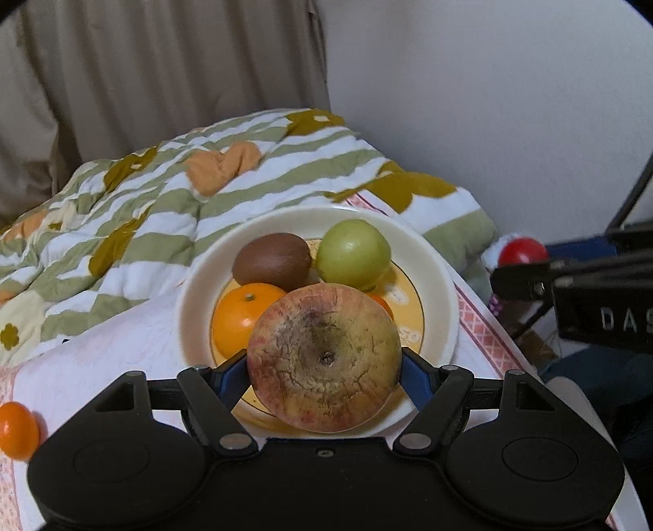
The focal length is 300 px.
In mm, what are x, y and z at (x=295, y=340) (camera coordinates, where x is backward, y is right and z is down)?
(-119, -12, 22)

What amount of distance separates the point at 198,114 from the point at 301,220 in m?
1.143

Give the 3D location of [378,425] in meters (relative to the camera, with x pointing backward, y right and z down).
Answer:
(-0.147, 0.028, 0.073)

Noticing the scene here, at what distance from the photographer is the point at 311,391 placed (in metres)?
0.116

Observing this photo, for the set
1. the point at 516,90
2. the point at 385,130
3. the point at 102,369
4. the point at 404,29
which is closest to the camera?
the point at 102,369

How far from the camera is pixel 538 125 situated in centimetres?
42.8

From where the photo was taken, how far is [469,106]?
0.562 meters

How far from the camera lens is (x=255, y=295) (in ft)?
0.598

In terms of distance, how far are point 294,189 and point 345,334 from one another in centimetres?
58.7

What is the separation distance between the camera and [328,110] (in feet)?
3.800

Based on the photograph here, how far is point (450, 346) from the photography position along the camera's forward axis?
0.566 ft

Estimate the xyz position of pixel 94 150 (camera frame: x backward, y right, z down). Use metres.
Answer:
(-0.899, -0.953, -0.557)

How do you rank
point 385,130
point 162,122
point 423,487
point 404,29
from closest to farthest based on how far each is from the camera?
point 423,487, point 404,29, point 385,130, point 162,122

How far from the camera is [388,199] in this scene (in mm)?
462

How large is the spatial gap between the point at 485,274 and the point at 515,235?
0.163 metres

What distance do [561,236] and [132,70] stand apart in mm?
1454

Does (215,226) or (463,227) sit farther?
(215,226)

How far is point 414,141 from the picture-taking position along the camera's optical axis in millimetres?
806

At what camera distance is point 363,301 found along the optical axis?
0.420 feet

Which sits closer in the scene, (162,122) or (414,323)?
(414,323)

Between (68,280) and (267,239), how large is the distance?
2.023ft

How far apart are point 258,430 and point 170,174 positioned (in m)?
0.817

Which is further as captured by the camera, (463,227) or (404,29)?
(404,29)
